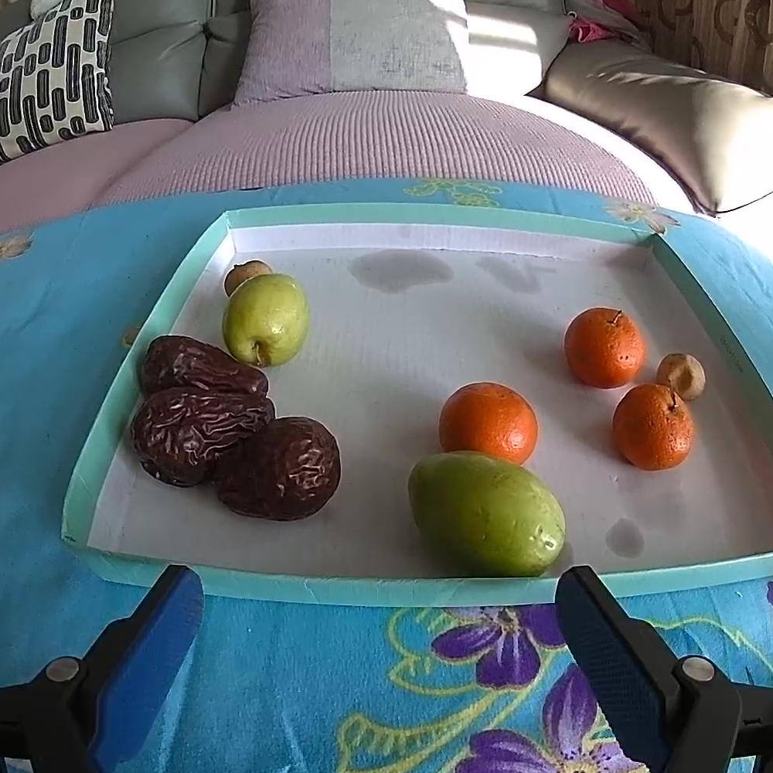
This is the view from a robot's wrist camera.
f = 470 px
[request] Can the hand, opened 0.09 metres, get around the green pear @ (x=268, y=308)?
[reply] yes
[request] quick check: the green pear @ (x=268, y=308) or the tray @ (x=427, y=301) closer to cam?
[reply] the green pear
